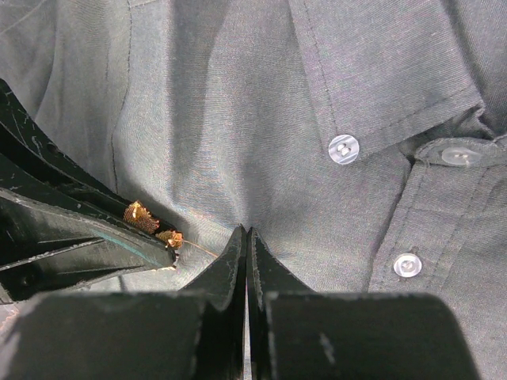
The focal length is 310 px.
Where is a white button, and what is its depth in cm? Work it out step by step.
Position in the image: (407, 263)
Edge pixels: (394, 265), (421, 265)
Span in pixels = 421 - 394 = 27 px
Real span ≈ 1.1 cm
Depth = focal length * real span / span in pixels = 310 * 1.1 / 27 = 12.6 cm
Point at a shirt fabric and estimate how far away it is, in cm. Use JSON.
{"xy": [203, 107], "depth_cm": 15.6}
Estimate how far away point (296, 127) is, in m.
0.141
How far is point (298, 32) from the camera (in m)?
0.126
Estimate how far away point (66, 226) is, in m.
0.150
